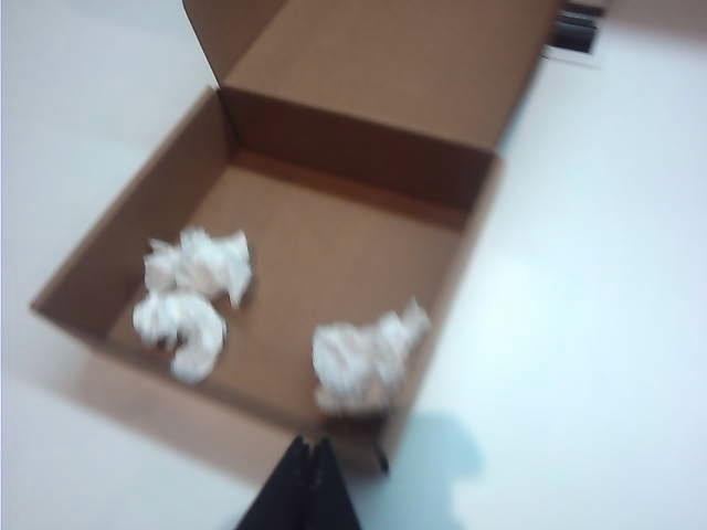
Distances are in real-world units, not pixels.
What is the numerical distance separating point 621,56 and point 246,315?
352mm

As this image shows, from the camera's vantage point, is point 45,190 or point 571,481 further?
point 45,190

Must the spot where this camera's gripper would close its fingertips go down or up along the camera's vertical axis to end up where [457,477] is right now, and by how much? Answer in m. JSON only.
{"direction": "down", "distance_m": 0.074}

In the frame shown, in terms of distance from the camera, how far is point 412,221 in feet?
1.122

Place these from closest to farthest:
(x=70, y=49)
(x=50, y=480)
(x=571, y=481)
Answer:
(x=571, y=481)
(x=50, y=480)
(x=70, y=49)

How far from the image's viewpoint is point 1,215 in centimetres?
38.3

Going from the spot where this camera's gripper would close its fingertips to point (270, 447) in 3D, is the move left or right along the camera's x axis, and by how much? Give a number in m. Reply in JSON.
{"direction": "left", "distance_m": 0.041}

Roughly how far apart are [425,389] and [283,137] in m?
0.200

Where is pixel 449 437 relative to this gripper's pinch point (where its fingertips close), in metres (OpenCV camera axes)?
(0.057, 0.057, 0.177)

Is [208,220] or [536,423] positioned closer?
[536,423]

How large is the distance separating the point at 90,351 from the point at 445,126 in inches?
10.32

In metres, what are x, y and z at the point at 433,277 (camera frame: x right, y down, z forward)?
(0.047, 0.009, 0.319)

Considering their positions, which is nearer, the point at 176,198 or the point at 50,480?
the point at 50,480

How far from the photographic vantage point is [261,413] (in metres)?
0.275

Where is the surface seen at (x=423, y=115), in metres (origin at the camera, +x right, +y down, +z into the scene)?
(0.039, -0.091, 0.310)

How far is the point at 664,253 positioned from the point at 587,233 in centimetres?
4.6

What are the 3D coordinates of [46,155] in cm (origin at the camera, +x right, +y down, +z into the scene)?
(-25.5, -8.8, 41.1)

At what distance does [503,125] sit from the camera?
0.980 feet

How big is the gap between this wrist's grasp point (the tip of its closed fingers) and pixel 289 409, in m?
0.199

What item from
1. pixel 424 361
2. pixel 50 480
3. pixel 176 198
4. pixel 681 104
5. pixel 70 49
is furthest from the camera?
pixel 70 49

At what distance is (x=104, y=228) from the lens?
0.292 m

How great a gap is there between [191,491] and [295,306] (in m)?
0.117

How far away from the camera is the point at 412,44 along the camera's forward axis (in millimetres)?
344

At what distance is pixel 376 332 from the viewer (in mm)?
254

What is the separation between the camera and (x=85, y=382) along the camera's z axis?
1.013 ft

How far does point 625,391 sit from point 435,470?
0.369 ft

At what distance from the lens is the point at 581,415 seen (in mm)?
271
